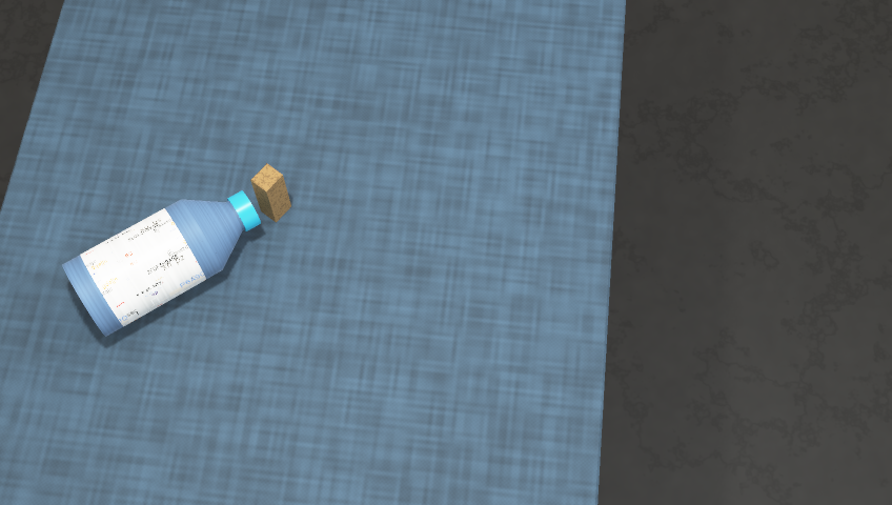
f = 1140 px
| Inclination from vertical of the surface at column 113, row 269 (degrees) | 80 |
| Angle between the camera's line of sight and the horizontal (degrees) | 66 |
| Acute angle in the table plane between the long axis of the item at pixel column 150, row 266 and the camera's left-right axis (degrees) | 33 |
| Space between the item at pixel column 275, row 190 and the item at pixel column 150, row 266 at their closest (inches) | 0.3 |
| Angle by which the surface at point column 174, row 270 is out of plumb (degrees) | 37 |
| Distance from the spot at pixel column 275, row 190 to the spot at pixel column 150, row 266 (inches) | 4.4 |
